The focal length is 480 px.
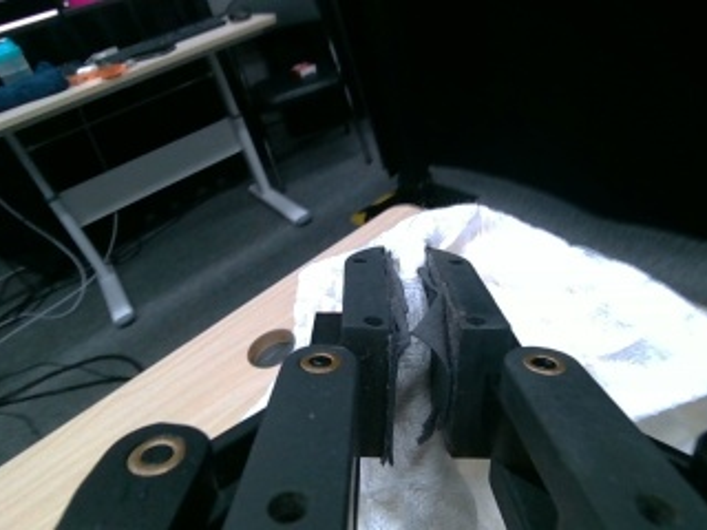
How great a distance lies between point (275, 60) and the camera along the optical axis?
87.36 inches

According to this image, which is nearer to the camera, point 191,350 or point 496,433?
point 496,433

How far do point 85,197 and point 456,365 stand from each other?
2014 millimetres

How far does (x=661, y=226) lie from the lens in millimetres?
1178

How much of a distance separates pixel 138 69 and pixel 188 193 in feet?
2.98

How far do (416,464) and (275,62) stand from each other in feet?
7.80

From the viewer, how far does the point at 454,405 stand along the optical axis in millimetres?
77

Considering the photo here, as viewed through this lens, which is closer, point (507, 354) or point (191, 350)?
point (507, 354)

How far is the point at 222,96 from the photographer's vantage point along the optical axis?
193.2cm

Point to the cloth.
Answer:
(602, 308)

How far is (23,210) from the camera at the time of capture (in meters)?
1.76

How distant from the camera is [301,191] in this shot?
7.187ft

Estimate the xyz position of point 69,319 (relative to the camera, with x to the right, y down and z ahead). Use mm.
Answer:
(-1047, 200, 1779)

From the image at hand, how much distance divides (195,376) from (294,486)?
43.4cm

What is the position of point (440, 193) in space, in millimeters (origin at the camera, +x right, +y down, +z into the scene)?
(304, -249, 1661)

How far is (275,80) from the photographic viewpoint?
2.18 metres

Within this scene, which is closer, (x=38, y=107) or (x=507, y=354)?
(x=507, y=354)

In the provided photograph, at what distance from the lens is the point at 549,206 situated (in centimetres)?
139.5
